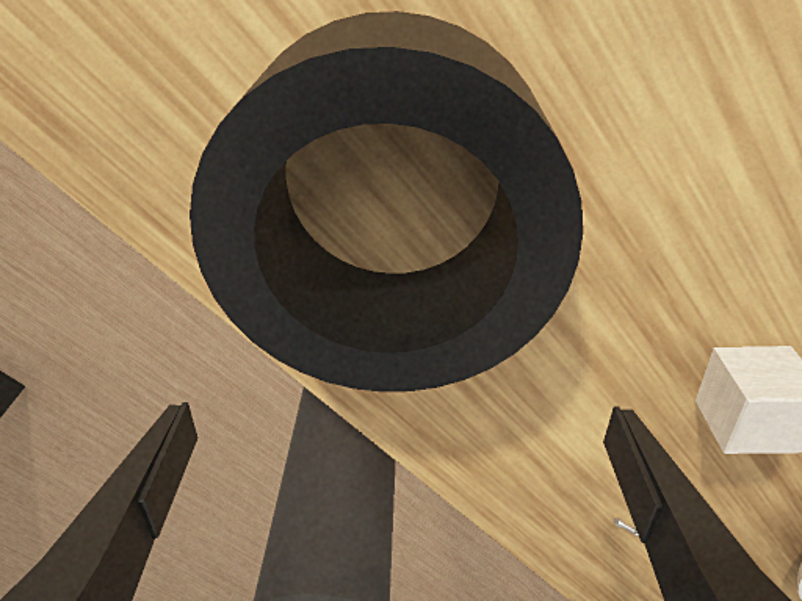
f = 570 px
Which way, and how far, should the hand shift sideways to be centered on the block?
Right 0.135 meters
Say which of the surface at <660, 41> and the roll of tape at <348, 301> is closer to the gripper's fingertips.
The roll of tape
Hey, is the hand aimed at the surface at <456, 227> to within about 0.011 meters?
No
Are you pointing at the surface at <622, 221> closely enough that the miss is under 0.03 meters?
No
